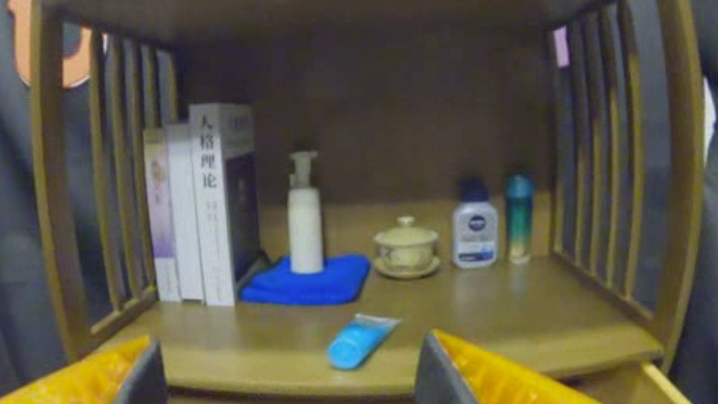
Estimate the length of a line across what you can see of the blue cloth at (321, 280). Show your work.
Actual size ≈ 14.1 cm
Endpoints: (251, 280), (365, 280)
Size in the image = 365 − 251 = 114 px
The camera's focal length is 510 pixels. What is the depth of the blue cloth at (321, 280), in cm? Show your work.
Depth = focal length × actual size ÷ size in the image = 510 × 14.1 ÷ 114 = 63.1 cm
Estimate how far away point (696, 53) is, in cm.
31.2
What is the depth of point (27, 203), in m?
1.136
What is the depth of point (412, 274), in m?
0.633
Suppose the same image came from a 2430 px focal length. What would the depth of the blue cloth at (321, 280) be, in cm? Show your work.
Depth = focal length × actual size ÷ size in the image = 2430 × 14.1 ÷ 114 = 300.6 cm
